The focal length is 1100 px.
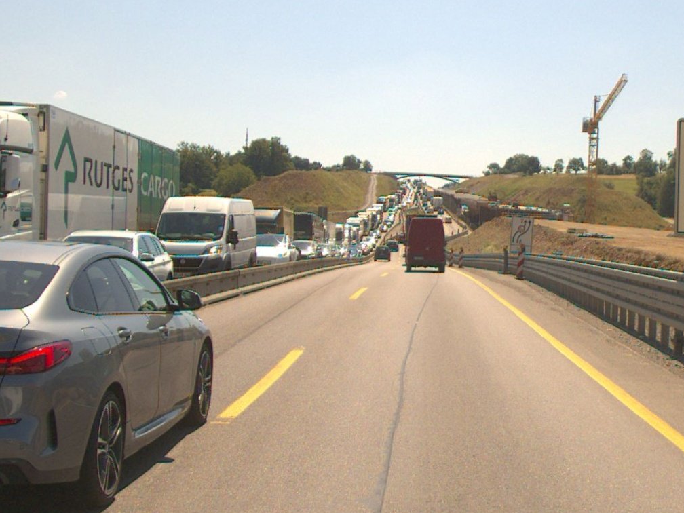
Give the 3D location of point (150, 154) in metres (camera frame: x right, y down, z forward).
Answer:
(-5.74, -2.95, 33.72)

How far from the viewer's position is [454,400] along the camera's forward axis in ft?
33.9

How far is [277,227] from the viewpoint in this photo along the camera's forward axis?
7096 centimetres

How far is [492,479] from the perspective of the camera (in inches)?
272

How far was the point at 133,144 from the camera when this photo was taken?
104 ft

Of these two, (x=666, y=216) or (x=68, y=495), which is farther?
(x=666, y=216)

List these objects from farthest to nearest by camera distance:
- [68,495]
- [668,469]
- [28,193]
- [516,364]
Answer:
[28,193], [516,364], [668,469], [68,495]

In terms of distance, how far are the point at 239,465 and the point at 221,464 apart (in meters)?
0.13

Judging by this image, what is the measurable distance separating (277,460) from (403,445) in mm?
1084

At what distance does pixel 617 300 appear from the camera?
796 inches

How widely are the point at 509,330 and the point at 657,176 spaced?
4173 millimetres

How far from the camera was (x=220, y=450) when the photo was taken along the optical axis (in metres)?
7.93

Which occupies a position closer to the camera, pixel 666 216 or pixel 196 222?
pixel 666 216

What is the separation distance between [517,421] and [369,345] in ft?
20.9

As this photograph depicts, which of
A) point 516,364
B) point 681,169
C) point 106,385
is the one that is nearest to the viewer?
point 106,385

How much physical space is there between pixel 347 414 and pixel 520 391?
232 centimetres

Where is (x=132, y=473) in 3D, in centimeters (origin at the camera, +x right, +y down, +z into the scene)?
(-133, 132, 721)

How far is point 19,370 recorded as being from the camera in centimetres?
500

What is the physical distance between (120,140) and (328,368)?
19132mm

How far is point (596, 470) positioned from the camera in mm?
7258

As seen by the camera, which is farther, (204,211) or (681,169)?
(204,211)

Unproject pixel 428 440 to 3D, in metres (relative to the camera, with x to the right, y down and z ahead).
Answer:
(0.65, 1.32, 8.28)

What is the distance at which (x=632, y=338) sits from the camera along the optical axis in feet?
57.1
